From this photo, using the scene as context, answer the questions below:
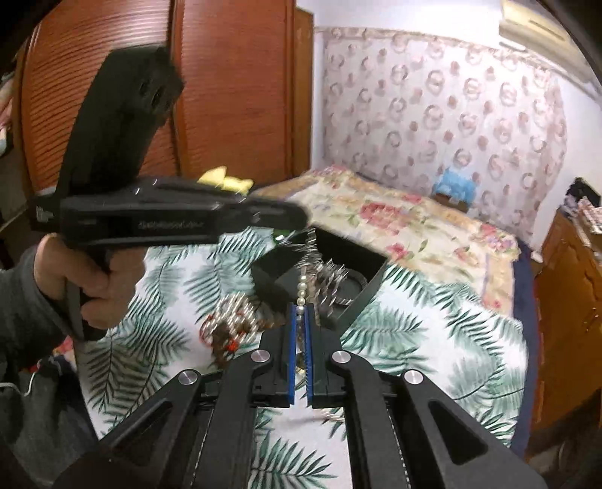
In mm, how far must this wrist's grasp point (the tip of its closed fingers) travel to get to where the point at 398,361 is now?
170

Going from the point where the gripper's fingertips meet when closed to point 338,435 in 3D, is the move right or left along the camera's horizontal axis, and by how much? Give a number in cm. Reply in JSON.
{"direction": "right", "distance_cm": 3.5}

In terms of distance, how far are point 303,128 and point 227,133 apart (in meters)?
1.292

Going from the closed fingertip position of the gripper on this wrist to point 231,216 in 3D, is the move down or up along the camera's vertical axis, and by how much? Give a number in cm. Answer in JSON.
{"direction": "up", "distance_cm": 5.5}

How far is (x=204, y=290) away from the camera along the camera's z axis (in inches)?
12.53

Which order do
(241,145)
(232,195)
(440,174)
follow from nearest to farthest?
1. (232,195)
2. (241,145)
3. (440,174)

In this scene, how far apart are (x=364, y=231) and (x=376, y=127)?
1402 mm

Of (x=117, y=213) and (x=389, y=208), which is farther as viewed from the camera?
(x=389, y=208)

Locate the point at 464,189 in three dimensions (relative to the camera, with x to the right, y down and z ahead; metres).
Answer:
(1.333, -0.525, 1.485)

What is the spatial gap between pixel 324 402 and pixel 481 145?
208.8 cm

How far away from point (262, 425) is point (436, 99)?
215.0cm

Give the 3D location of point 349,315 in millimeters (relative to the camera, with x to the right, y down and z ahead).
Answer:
(54, 67, 243)

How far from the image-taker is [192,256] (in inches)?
15.01

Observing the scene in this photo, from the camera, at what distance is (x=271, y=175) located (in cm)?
135.7

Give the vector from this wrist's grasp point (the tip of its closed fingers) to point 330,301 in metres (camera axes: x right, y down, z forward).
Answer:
(0.039, 0.024, 0.163)

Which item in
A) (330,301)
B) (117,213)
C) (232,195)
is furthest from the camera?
(330,301)

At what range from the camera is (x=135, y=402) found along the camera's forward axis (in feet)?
0.564

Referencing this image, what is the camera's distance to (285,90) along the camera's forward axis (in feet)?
3.691

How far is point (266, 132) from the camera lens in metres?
1.185

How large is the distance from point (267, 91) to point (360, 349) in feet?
4.315

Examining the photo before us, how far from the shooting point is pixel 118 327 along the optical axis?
0.251 metres

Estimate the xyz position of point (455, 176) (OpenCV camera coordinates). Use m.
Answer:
(1.293, -0.646, 1.539)

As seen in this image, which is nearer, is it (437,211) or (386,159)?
(437,211)

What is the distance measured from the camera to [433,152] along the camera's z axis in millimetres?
1588

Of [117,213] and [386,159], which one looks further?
[386,159]

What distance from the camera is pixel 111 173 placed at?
87 mm
